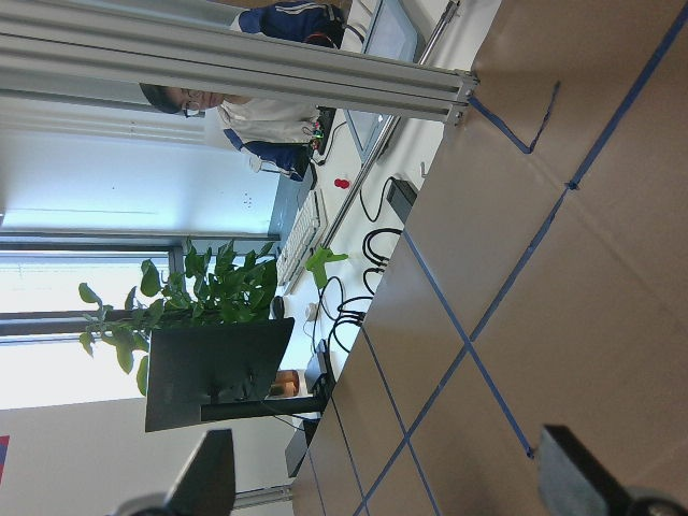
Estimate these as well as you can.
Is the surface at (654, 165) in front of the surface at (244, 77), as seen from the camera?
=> Yes.
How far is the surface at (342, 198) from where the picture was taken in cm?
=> The camera sees the surface at (342, 198) at a depth of 123.9 centimetres.
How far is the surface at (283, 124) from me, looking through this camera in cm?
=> The depth of the surface at (283, 124) is 158.1 centimetres.
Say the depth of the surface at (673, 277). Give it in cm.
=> Along the camera's viewing axis, the surface at (673, 277) is 41.1 centimetres out.
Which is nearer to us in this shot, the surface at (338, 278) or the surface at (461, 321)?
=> Of the surface at (338, 278) and the surface at (461, 321), the one in front from the camera's view is the surface at (461, 321).
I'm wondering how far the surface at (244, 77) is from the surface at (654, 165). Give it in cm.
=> The actual distance between the surface at (654, 165) and the surface at (244, 77) is close to 40.9 centimetres.
